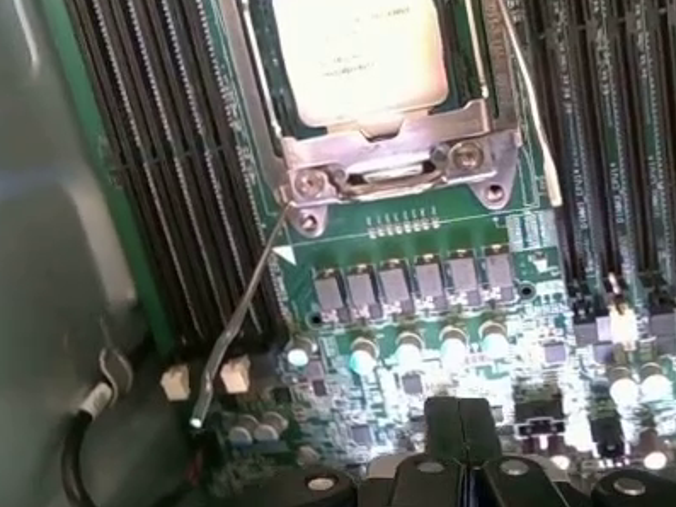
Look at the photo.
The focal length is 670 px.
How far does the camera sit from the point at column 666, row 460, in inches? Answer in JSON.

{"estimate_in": 8.1}

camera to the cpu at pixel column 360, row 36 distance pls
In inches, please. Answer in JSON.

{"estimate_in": 6.9}

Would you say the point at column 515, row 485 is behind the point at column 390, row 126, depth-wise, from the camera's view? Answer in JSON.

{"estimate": false}

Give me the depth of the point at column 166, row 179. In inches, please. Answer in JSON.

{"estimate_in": 8.2}

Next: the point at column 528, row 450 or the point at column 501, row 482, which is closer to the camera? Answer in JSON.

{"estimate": "point at column 501, row 482"}

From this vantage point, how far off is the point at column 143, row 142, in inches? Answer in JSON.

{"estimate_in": 8.1}

